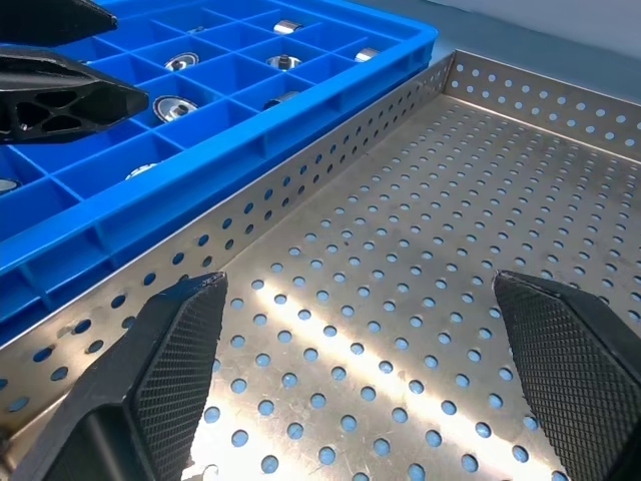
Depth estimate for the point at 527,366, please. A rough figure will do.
3 in
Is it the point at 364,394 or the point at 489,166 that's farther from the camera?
the point at 489,166
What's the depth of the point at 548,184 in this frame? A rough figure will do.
12 in
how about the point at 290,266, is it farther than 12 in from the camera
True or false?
false
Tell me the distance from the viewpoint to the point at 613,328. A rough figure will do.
3 in
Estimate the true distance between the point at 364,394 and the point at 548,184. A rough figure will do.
9 in
